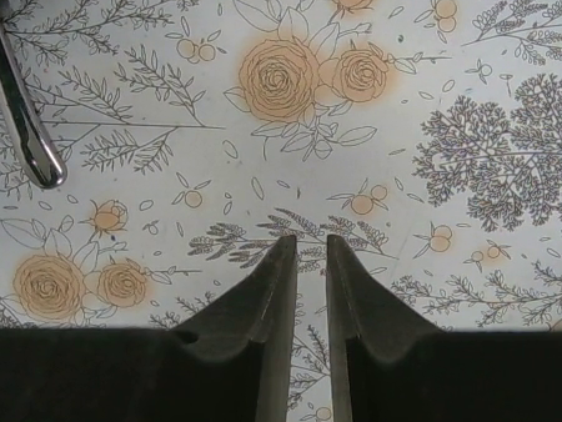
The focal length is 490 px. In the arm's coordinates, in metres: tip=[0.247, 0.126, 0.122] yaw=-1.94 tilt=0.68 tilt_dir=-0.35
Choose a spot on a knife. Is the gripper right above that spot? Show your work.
Knife: pixel (41, 162)
Spot straight below the gripper: (316, 180)
Offset right in the picture ≈ -0.144 m
Offset up in the picture ≈ 0.009 m
Picture right, in the arm's axes = (cos(yaw), sin(yaw)) = (cos(-1.94), sin(-1.94)) = (-0.361, -0.933)
Picture up, in the arm's axes = (-sin(yaw), cos(yaw)) = (0.933, -0.361)
Move = offset right × picture right + offset up × picture up = -0.144 × (-0.361, -0.933) + 0.009 × (0.933, -0.361) = (0.060, 0.131) m
Goal = tip + move = (0.247, 0.126) + (0.060, 0.131) = (0.307, 0.257) m
Length of the move = √(0.060² + 0.131²) = 0.144 m
Lined up (within 0.02 m)? 0.144 ≥ 0.02, so no
